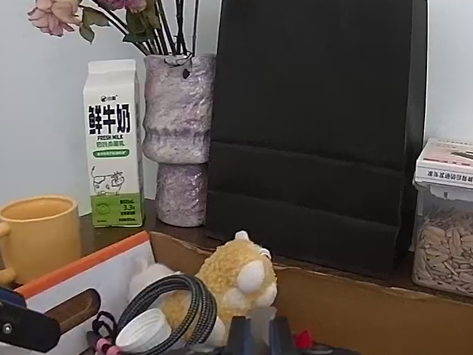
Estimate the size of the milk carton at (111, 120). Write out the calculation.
True size ≈ 23.5 cm
Endpoints: (108, 60), (119, 226)
Size in the image = sqrt((119 - 108)^2 + (226 - 60)^2) = 166 px
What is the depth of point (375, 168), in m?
0.498
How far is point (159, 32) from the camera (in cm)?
58.6
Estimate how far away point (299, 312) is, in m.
0.380
